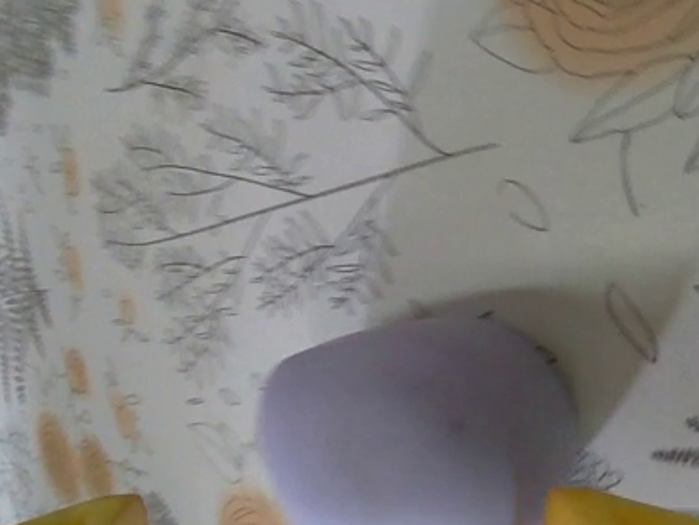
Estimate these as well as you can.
Which of the surface at [257, 189] or the surface at [22, 450] is the shorter distance from the camera?
the surface at [257, 189]
What's the depth to the surface at [533, 443]?
10.0 cm
How far does the camera sit from the surface at [637, 137]?
10.0 cm
Give me the range from the camera to the surface at [545, 108].
10.9 cm
The surface at [612, 212] to the surface at [592, 327], how far?
1.8 cm
